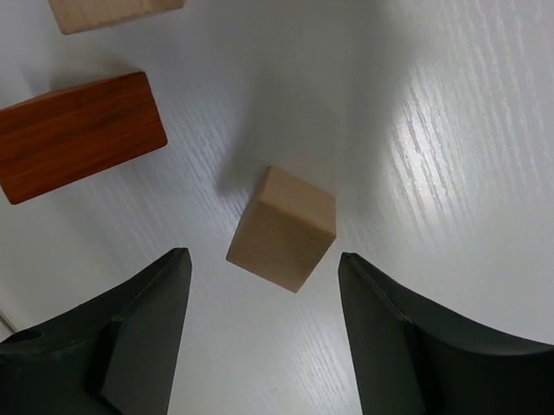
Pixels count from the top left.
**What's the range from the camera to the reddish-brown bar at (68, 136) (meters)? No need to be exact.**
0.14 meters

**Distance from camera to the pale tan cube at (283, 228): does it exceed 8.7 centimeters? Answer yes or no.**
Yes

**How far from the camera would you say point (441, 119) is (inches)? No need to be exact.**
6 inches

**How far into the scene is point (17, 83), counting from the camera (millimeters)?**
156 millimeters

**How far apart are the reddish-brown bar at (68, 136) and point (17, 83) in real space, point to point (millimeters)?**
42 millimeters

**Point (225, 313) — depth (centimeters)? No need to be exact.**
20 centimeters

